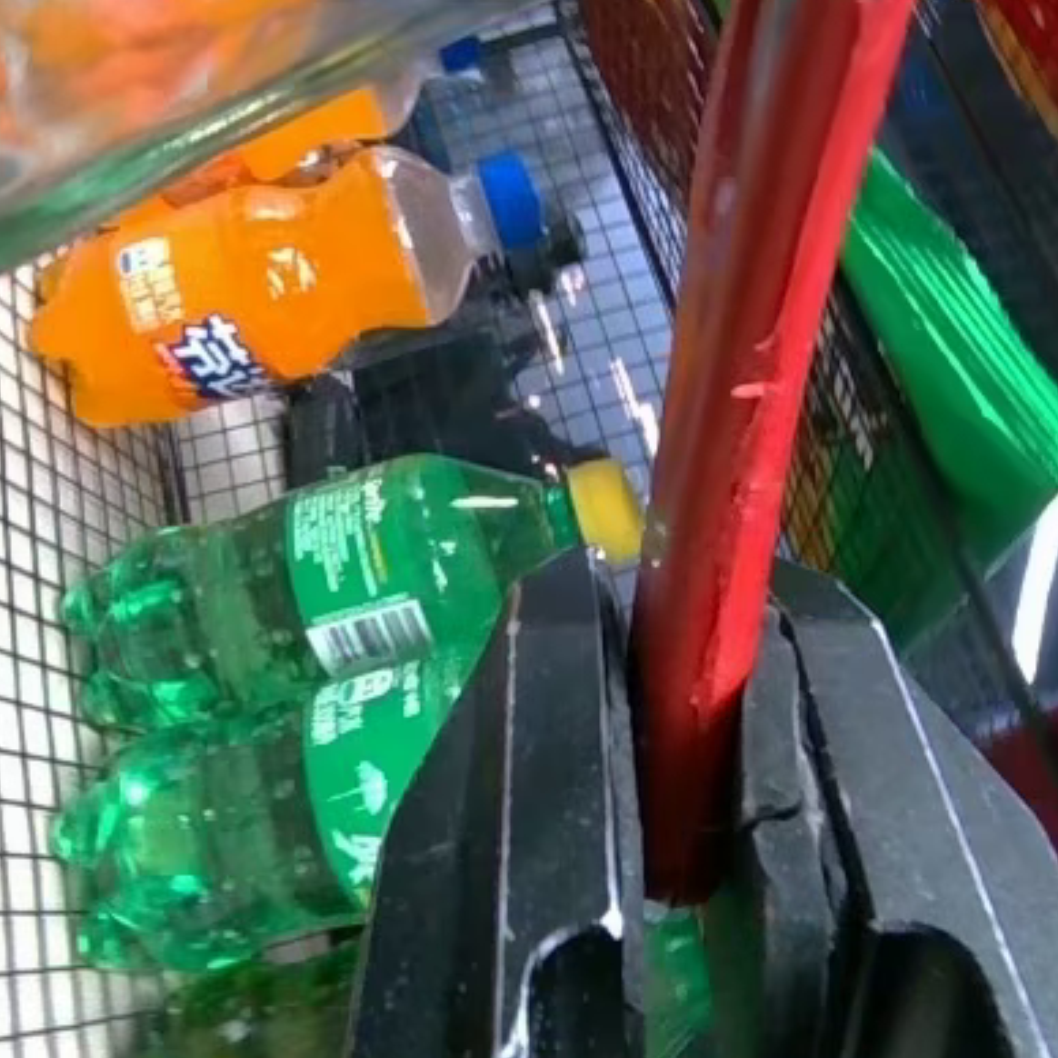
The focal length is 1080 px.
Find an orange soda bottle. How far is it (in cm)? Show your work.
Pixel: (233, 293)
Edge pixels: (36, 353), (536, 197)
Apparent size = √((536 - 36)² + (353 - 197)²) = 524 px
Real size ≈ 15.7 cm
Depth = focal length × real size / apparent size = 1080 × 15.7 / 524 = 32.4 cm
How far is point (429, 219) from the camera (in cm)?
32.2
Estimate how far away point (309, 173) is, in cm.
33.4
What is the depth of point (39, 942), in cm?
23.6
